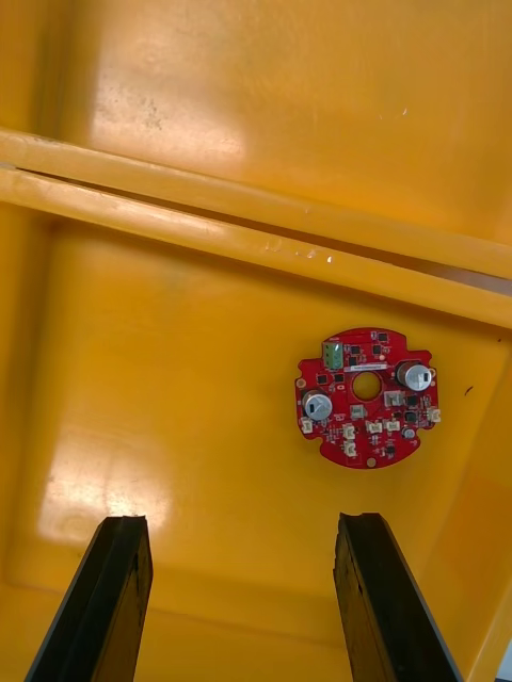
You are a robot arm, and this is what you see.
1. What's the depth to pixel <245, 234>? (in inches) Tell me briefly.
About 7.6 inches.
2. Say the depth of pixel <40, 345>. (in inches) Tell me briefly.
Somewhere near 10.6 inches.
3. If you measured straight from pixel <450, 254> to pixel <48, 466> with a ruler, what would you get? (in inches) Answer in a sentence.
My estimate is 11.1 inches.
